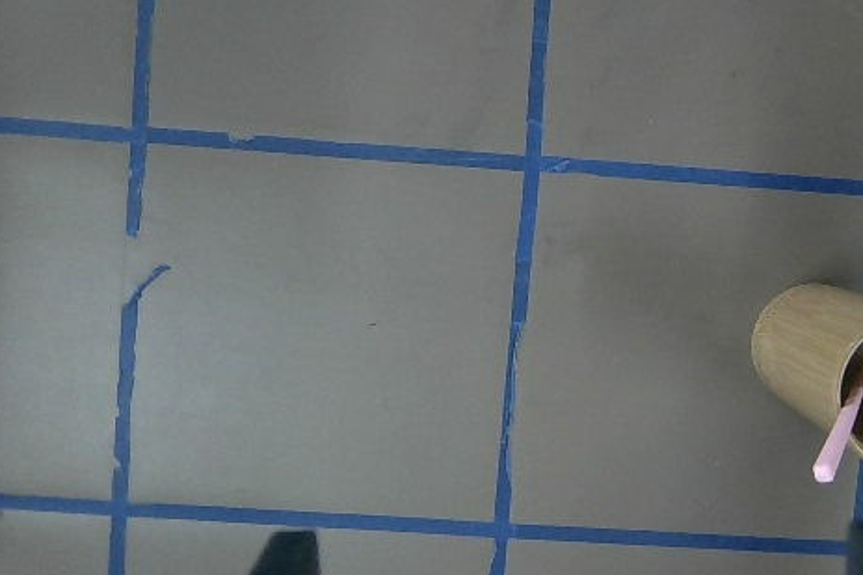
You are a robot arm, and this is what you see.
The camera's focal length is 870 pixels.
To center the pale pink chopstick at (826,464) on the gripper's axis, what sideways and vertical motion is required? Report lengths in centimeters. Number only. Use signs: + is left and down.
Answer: -11.6, 5.9
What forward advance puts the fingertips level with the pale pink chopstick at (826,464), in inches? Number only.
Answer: 7.4
